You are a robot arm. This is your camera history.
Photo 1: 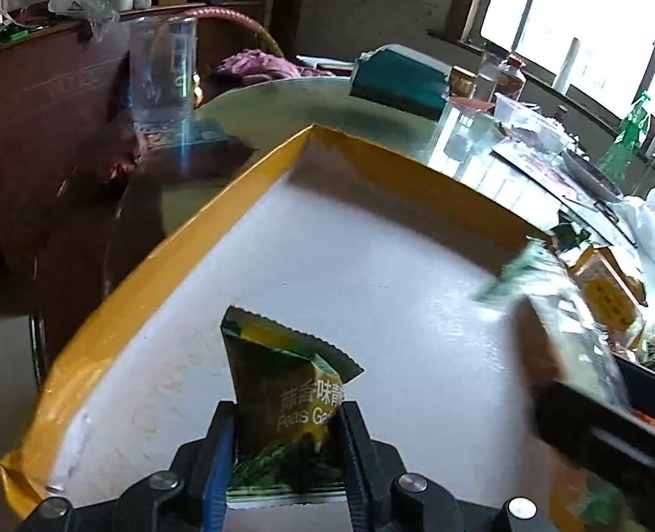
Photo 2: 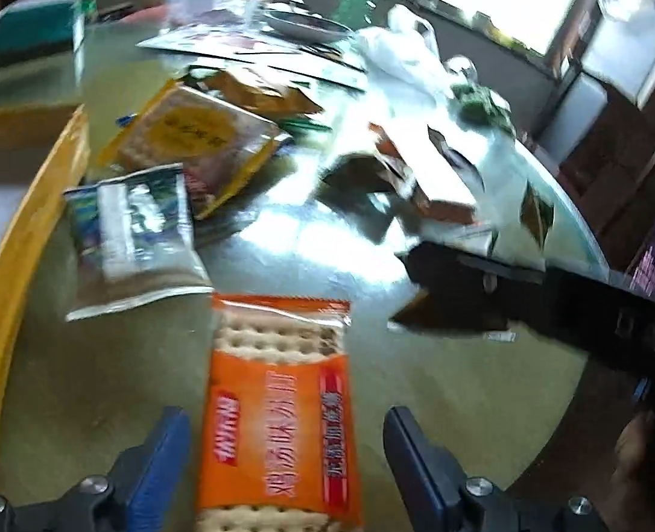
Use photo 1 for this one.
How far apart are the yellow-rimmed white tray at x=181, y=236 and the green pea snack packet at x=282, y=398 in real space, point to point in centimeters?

10.2

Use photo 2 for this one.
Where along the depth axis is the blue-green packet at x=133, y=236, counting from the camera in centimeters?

16.1

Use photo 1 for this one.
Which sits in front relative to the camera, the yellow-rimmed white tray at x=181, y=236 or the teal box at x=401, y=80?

yellow-rimmed white tray

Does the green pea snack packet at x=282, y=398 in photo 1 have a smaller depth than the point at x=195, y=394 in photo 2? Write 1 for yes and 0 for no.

1

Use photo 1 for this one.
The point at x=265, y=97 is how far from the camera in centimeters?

50.8

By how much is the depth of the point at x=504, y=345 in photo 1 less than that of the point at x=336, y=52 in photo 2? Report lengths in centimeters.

33.3

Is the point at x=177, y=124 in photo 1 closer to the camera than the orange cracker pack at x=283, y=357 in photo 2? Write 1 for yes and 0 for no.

0

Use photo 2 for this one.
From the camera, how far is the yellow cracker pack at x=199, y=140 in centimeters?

20.7

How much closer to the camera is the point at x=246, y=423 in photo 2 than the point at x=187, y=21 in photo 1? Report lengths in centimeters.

22.8

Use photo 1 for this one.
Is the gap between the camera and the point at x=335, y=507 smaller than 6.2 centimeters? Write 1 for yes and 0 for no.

0

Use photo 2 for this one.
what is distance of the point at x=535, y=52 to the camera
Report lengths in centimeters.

136.1

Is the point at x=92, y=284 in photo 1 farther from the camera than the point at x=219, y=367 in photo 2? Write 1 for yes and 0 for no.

1

